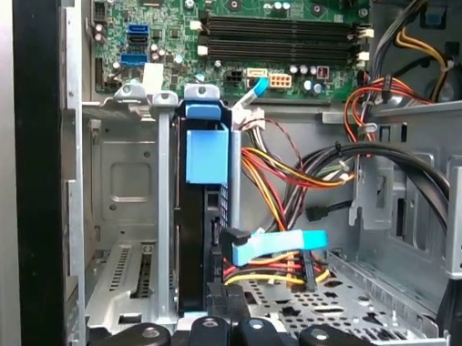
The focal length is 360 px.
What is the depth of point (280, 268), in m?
0.19
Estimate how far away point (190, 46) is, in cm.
31.4
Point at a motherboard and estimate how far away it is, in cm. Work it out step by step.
Position in the image: (223, 12)
Edges: (94, 20), (368, 20)
Span in the image = 368 - 94 = 274 px
Real span ≈ 24.4 cm
Depth = focal length * real span / span in the image = 360 * 24.4 / 274 = 32.1 cm
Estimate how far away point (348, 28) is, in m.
0.32
